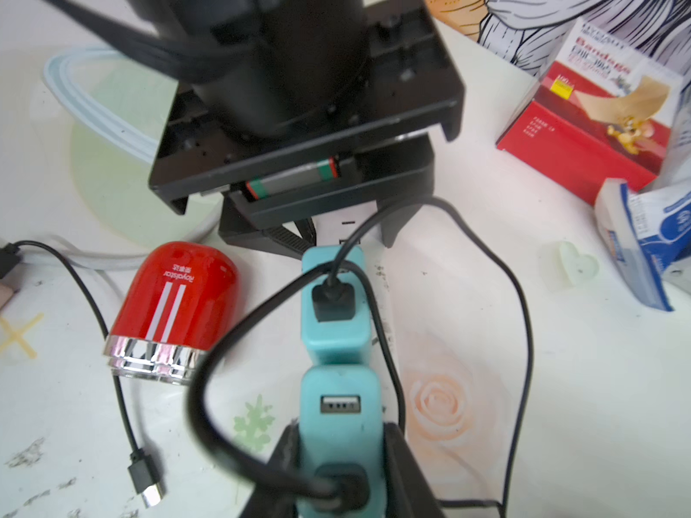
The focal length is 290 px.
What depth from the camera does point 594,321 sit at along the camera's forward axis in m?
0.21

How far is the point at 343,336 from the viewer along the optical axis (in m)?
0.10

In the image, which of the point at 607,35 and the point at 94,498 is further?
the point at 607,35

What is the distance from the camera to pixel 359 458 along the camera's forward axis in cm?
7.7

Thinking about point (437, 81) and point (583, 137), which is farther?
point (583, 137)

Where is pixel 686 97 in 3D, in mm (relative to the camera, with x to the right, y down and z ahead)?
(282, -124, 251)

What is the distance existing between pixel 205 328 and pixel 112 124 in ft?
0.57

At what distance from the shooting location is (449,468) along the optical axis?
16.3 centimetres

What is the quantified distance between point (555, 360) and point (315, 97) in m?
0.22

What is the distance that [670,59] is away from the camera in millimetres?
276

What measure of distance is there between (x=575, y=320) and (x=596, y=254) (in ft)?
0.20

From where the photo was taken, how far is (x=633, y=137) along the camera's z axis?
0.728ft

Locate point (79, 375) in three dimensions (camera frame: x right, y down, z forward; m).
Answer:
(-0.145, 0.059, 0.153)

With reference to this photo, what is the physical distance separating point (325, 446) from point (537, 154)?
268mm

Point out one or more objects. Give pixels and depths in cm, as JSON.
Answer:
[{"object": "teal charger", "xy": [337, 386], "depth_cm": 8.5}]

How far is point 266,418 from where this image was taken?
158mm

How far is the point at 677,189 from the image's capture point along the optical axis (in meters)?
0.20

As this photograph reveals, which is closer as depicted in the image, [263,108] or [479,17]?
[263,108]
